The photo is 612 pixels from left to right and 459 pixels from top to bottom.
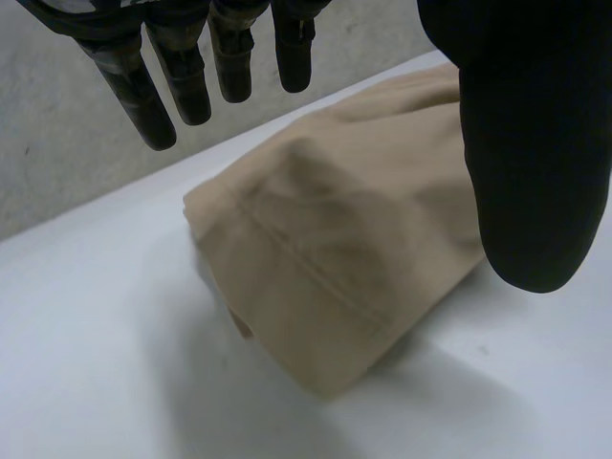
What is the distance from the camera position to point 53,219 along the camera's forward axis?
56.2cm

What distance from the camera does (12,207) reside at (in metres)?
0.53

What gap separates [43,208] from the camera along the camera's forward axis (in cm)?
55.5

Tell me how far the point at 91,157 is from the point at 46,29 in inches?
6.92

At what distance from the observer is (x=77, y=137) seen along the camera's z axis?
0.56 m

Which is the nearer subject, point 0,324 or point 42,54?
point 0,324

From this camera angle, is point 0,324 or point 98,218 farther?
point 98,218

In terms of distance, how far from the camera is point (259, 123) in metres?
0.71

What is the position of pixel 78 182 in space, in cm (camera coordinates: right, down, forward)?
(-35.0, -7.8, 57.1)

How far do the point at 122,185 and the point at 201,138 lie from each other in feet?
0.50

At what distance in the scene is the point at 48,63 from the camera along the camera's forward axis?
0.52m

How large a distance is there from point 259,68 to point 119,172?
1.010 ft

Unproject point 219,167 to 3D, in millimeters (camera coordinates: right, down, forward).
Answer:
(-128, -95, 550)

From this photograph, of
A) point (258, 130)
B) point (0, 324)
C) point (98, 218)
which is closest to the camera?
point (0, 324)

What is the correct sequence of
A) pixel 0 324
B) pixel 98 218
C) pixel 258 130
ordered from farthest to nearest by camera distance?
1. pixel 258 130
2. pixel 98 218
3. pixel 0 324

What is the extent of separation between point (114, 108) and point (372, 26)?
1.793 ft

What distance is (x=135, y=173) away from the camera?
24.05 inches

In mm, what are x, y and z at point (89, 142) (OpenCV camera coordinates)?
(-330, -136, 566)

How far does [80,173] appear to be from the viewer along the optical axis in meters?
0.57

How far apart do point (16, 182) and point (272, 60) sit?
456mm

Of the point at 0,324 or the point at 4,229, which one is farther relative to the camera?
the point at 4,229

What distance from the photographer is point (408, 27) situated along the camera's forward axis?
846 millimetres

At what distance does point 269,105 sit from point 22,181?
0.41m
